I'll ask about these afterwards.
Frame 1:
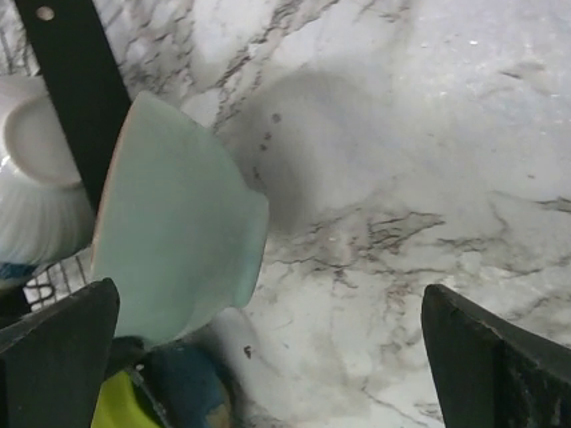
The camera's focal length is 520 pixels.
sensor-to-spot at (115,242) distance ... 17.8 cm
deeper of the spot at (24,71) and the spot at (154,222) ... the spot at (24,71)
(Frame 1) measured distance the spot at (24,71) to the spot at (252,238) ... 34.0 cm
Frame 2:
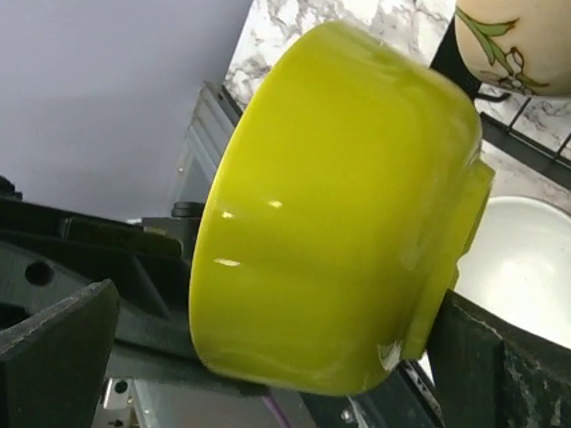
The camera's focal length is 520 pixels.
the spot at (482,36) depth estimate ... 23.4 cm
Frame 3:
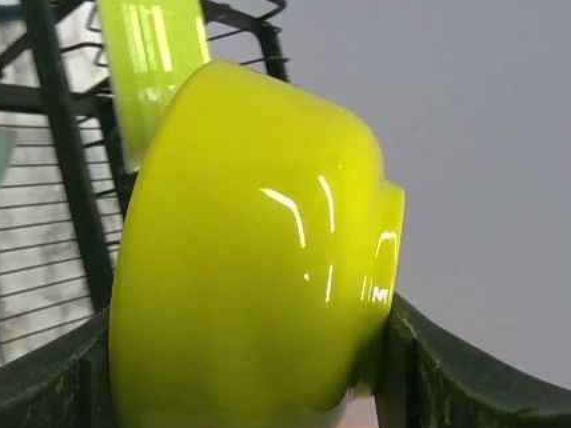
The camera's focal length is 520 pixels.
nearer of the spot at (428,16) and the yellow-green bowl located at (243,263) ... the yellow-green bowl located at (243,263)
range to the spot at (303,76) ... 58.3 cm
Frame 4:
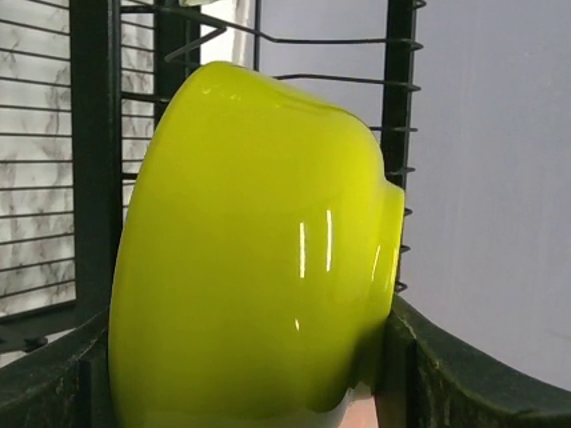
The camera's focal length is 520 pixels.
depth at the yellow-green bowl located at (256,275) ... 9.9 cm
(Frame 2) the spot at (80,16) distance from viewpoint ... 60.5 cm
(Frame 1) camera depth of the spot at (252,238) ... 22.0 cm
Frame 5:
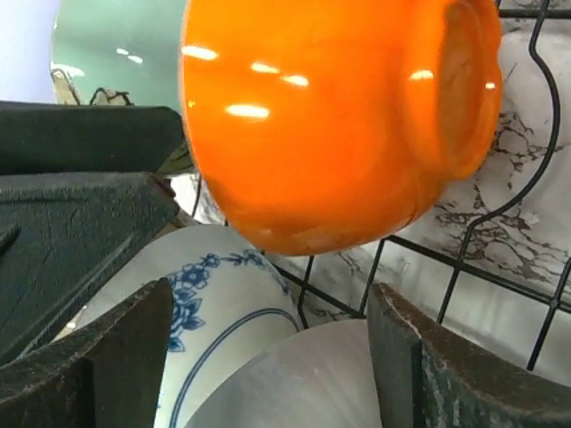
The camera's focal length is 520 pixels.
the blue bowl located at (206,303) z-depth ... 19.3 cm
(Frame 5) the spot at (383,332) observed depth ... 11.6 cm
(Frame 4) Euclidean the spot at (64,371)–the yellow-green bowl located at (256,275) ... 3.7 cm
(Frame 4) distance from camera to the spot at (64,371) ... 8.4 cm
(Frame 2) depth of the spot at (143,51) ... 66.2 cm
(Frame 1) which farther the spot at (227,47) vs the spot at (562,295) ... the spot at (227,47)
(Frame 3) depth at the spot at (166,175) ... 9.9 cm
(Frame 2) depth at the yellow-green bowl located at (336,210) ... 11.0 cm
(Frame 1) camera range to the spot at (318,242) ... 27.6 cm
